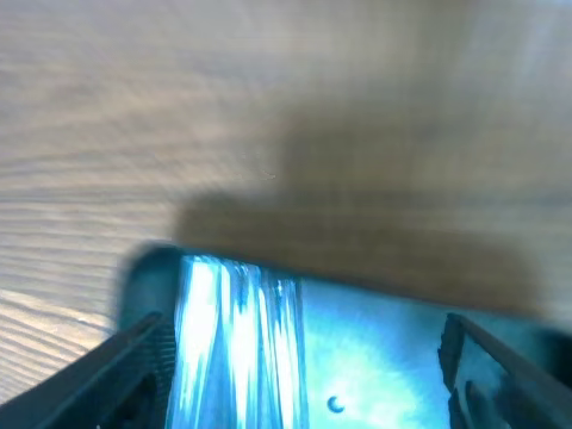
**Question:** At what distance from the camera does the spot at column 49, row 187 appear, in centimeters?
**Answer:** 22.4

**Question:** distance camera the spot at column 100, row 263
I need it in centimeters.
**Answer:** 21.4

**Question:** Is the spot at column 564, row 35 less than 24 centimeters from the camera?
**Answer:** Yes

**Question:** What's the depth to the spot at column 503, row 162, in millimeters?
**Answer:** 159

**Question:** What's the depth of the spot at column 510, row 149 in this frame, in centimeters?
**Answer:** 15.8

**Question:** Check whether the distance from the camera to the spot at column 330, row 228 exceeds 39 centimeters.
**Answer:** No

